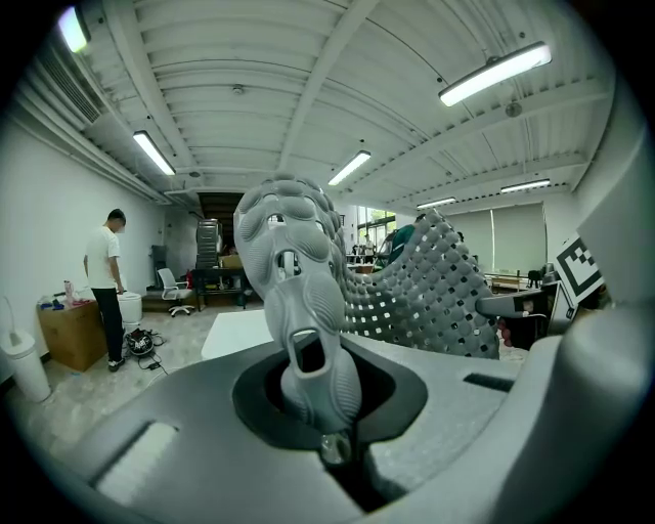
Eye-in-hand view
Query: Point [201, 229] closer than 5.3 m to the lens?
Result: Yep.
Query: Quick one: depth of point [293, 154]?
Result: ~2.36 m.
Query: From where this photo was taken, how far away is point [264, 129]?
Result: ~1.69 m.
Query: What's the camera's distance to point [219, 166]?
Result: ~2.38 m.
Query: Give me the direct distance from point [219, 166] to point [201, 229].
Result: ~1.54 m.
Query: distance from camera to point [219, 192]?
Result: ~3.31 m.
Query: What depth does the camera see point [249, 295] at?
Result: ~3.19 m.
